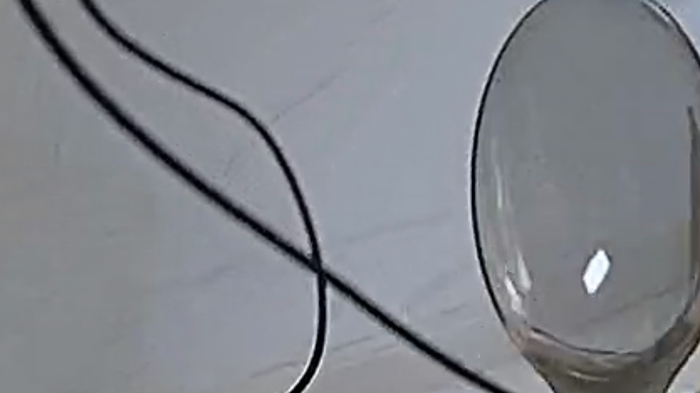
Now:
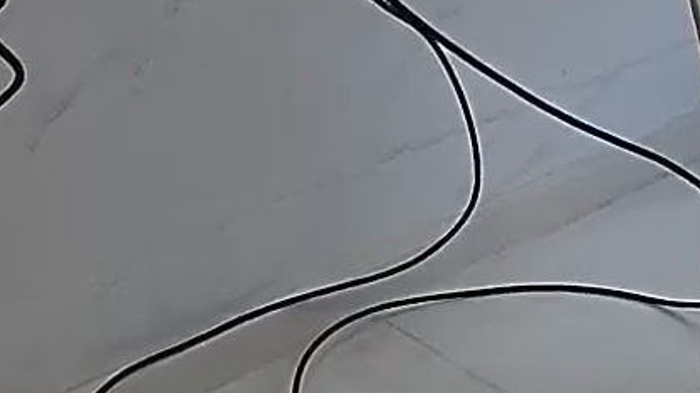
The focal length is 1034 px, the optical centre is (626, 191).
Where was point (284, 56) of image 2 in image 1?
[47, 120]
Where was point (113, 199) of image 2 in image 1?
out of view
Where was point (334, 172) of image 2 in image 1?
[118, 293]
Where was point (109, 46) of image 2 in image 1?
out of view
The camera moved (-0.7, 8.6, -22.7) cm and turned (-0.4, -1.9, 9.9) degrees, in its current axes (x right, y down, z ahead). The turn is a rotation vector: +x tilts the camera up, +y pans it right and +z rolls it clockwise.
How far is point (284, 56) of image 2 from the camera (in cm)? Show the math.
Match in image 1: (47, 120)
Lens distortion: too large to triangulate
Depth: about 57.6 cm
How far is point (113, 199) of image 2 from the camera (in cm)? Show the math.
Match in image 1: out of view, so can't triangulate
Depth: about 51.8 cm
